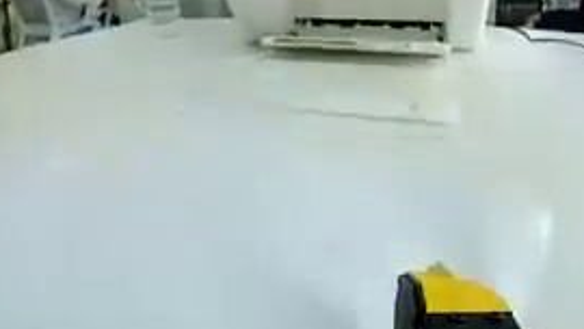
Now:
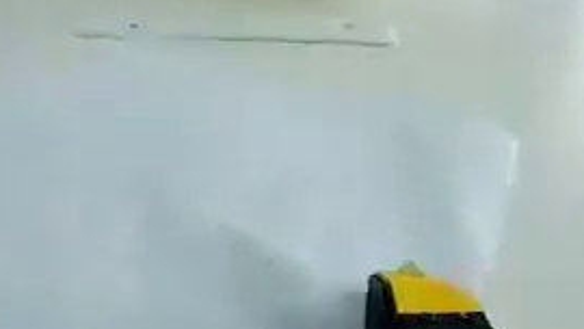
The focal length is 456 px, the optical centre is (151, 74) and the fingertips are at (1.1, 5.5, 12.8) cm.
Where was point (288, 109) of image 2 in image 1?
[346, 184]
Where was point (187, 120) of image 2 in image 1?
[251, 188]
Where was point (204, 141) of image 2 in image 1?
[265, 209]
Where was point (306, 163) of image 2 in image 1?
[356, 233]
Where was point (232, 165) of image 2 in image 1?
[288, 232]
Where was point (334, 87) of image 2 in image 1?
[390, 165]
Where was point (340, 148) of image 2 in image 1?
[390, 222]
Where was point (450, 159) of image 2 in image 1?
[495, 232]
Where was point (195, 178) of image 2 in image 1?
[254, 241]
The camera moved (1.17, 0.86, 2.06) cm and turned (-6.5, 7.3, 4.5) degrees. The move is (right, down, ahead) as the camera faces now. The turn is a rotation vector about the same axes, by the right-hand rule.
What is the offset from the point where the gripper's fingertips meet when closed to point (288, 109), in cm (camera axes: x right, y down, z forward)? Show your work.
In image 1: (346, 184)
Lens distortion: too large to triangulate
Depth: about 23.7 cm
Right of the camera: about 7.4 cm
Down from the camera: about 1.9 cm
From the fingertips = (right, down, depth) - fingertips = (7.4, 1.9, 23.7) - (1.1, 5.5, 12.8) = (6.3, -3.6, 10.9) cm
Is that point where the fingertips would close? no
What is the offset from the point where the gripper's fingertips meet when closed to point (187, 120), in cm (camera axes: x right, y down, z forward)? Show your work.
In image 1: (251, 188)
Lens distortion: too large to triangulate
Depth: about 24.1 cm
Right of the camera = (x - centre x) * depth / focal length = (187 - 151) * 24.1 / 456 = 1.9 cm
Down from the camera = (y - centre y) * depth / focal length = (120 - 74) * 24.1 / 456 = 2.4 cm
From the fingertips = (right, down, depth) - fingertips = (1.9, 2.4, 24.1) - (1.1, 5.5, 12.8) = (0.8, -3.1, 11.3) cm
Is that point where the fingertips would close? no
